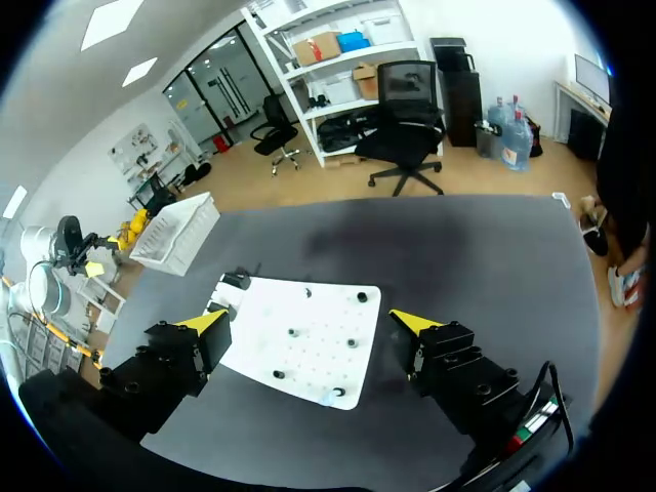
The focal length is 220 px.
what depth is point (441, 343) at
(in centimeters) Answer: 6.3 centimeters
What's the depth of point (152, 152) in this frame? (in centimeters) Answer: 341.2 centimeters
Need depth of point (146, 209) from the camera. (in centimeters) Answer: 243.8 centimeters
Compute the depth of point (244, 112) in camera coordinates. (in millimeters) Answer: 3625 millimeters
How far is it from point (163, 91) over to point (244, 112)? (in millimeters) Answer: 2347 millimeters
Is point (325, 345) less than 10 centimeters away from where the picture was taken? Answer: no
